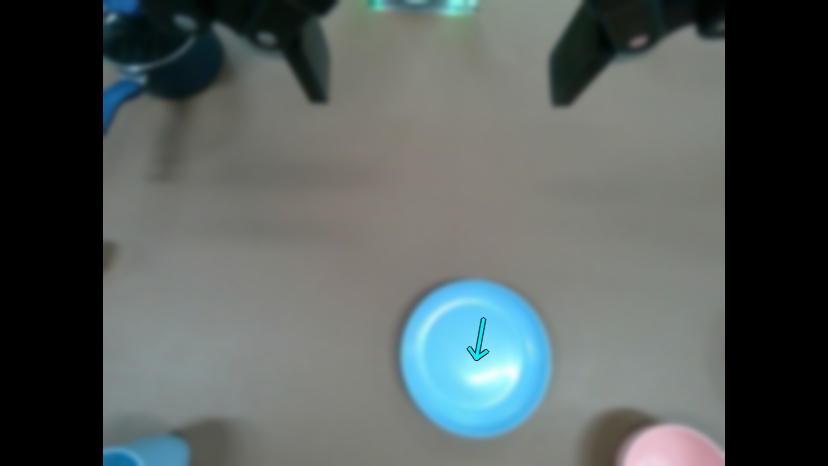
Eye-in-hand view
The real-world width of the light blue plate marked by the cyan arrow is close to 197 mm.
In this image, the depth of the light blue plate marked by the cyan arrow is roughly 511 mm.
